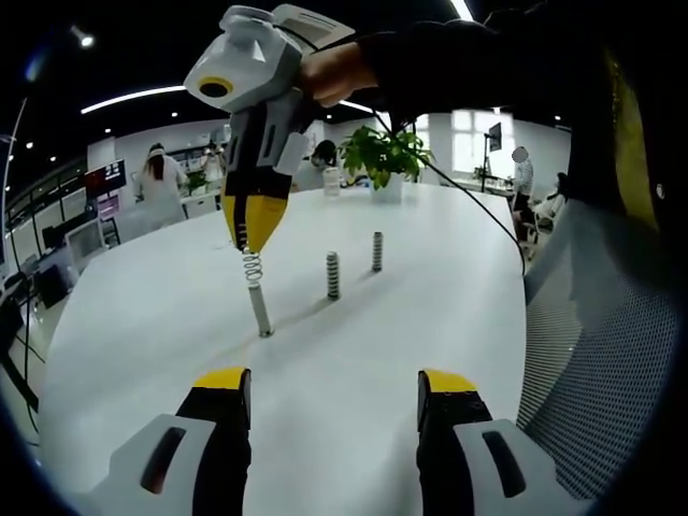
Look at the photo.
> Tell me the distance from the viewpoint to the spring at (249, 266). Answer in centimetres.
Approximately 19.1 centimetres
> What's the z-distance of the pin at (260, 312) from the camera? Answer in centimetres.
Approximately 20.7 centimetres
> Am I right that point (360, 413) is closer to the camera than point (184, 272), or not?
Yes
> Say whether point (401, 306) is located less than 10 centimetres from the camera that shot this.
No
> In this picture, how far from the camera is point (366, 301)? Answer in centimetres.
Approximately 27.2 centimetres
